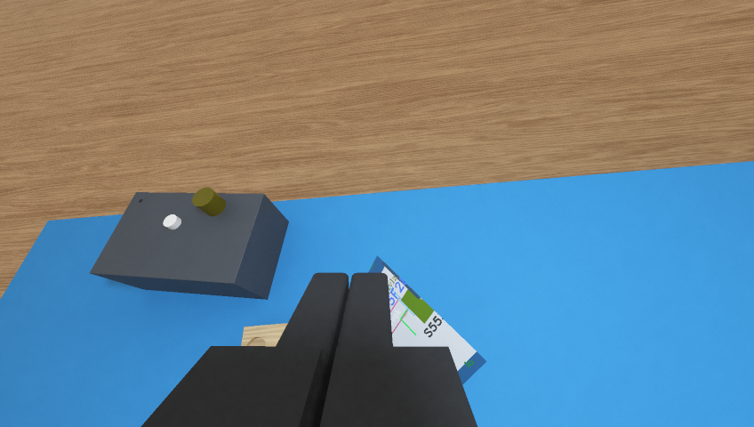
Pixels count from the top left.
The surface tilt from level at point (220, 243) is 0 degrees.
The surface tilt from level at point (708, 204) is 0 degrees.
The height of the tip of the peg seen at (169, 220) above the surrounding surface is 0.8 centimeters.
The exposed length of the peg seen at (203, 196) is 2.3 centimeters.
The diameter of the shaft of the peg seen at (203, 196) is 2.5 centimeters.
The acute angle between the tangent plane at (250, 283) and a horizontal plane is 90 degrees.
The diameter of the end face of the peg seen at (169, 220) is 1.6 centimeters.
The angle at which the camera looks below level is 60 degrees.
